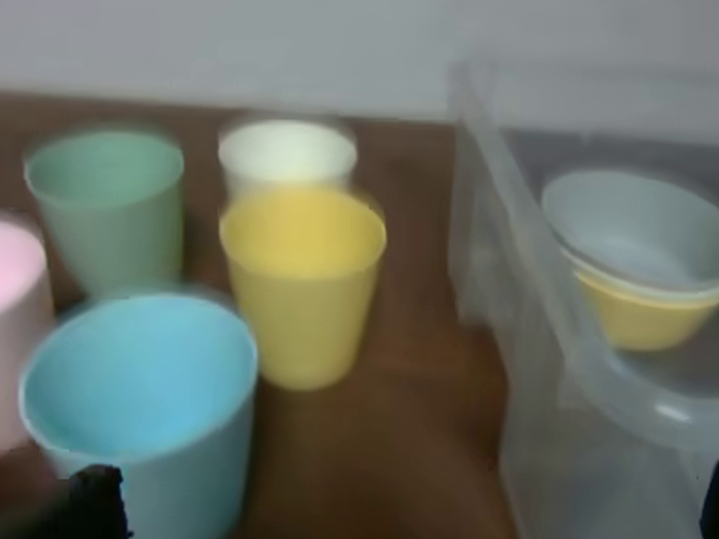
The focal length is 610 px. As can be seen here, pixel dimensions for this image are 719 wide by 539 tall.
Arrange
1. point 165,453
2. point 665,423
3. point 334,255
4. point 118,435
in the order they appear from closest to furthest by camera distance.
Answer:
point 665,423 → point 165,453 → point 118,435 → point 334,255

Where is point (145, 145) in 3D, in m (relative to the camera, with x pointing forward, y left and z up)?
(0.353, 0.120, 0.070)

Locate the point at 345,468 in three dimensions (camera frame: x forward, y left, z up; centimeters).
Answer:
(28.1, 0.6, -9.2)

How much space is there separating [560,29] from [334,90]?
0.22 meters

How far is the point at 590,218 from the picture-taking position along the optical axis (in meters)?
0.37

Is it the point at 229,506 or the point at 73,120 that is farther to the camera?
the point at 73,120

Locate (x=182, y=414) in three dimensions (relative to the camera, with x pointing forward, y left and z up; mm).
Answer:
(273, 77, -64)

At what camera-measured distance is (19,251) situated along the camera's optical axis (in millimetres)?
273

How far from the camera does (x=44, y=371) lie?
8.58 inches

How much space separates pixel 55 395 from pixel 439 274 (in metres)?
0.25

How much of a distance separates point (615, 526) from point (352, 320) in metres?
0.15

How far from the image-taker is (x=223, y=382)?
0.812ft

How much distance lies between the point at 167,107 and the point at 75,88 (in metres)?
0.09

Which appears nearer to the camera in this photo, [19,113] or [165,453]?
[165,453]

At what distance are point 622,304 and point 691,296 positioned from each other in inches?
1.22

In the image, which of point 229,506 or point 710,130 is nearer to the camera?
point 229,506

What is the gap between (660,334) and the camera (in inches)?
11.45

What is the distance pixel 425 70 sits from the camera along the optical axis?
0.57 metres

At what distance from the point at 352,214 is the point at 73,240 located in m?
0.14

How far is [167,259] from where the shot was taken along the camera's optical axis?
348 millimetres

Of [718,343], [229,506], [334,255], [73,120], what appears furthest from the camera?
[73,120]

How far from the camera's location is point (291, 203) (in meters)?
0.32

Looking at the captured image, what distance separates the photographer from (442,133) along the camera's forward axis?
22.90 inches
